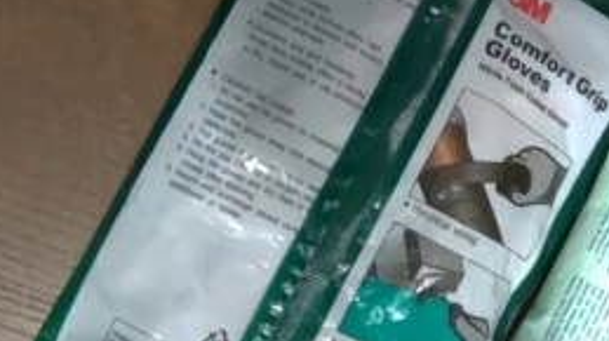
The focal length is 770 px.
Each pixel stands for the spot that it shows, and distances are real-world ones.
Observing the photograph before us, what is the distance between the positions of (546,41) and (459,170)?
0.05m

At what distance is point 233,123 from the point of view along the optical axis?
0.24m

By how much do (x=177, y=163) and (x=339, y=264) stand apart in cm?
5.8

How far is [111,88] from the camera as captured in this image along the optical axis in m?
0.25

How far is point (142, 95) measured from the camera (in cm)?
25.1

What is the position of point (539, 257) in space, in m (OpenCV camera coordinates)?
(0.079, 0.029, 0.249)

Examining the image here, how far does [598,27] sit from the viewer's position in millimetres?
249

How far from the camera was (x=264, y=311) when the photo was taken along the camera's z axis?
0.24 m

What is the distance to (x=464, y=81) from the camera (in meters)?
0.24

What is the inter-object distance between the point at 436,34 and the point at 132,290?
121mm

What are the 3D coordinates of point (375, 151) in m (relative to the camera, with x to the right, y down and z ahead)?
(0.023, -0.006, 0.240)

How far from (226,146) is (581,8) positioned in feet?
0.42

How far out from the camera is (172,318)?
0.791 ft

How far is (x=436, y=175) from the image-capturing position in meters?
0.24

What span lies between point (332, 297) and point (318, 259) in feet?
0.04

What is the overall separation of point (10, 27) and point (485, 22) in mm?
146

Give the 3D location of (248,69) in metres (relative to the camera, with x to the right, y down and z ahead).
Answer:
(-0.016, -0.031, 0.242)

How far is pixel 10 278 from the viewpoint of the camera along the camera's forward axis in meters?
0.25
